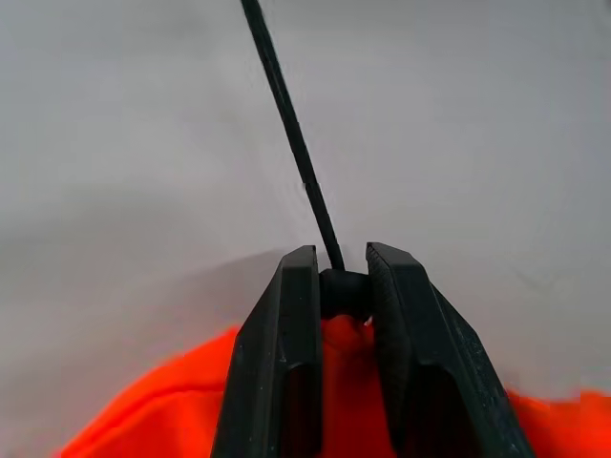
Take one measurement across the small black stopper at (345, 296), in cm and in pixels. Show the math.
Physical span: about 1.0 cm
Endpoints: (345, 271), (345, 314)
Span in the image = 314 - 271 = 43 px
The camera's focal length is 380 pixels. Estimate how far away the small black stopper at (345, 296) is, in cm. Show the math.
Depth = focal length * physical span / span in the image = 380 * 1.0 / 43 = 8.8 cm
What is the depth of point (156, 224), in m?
0.109
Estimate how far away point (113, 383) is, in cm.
8.5
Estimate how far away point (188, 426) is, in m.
0.081
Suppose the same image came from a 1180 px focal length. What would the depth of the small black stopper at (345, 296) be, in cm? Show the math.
Depth = focal length * physical span / span in the image = 1180 * 1.0 / 43 = 27.4 cm
